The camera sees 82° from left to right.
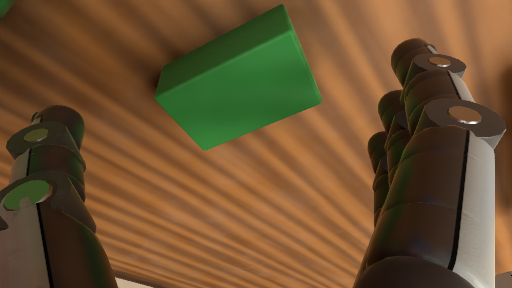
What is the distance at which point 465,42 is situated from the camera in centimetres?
18.6

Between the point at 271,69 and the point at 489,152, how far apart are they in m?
0.106

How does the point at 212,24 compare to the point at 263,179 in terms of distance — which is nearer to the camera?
the point at 212,24

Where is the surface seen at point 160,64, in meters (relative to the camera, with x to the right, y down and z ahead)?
(-0.059, -0.049, 0.183)

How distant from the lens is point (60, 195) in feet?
0.274

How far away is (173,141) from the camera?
0.760 feet

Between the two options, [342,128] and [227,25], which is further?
[342,128]

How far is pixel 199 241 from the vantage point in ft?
1.161

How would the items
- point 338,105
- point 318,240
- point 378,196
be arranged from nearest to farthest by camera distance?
point 378,196 → point 338,105 → point 318,240

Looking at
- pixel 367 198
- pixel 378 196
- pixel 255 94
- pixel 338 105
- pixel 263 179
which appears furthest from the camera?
pixel 367 198

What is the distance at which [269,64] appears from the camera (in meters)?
0.150

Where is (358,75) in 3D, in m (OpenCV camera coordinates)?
(0.069, -0.046, 0.198)

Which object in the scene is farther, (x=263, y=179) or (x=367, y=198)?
(x=367, y=198)

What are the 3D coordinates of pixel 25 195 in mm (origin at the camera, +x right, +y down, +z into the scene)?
(-65, 14, 83)

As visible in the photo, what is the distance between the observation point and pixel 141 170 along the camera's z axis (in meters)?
0.254

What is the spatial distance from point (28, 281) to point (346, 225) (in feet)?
1.086

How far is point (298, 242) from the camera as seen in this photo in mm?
372

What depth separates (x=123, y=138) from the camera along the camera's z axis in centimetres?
22.6

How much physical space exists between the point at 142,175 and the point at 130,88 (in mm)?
93

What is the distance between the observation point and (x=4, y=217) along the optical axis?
7.8 cm

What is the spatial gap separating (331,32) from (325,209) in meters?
0.201

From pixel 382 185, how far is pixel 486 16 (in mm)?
136

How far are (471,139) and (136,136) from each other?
0.212 metres
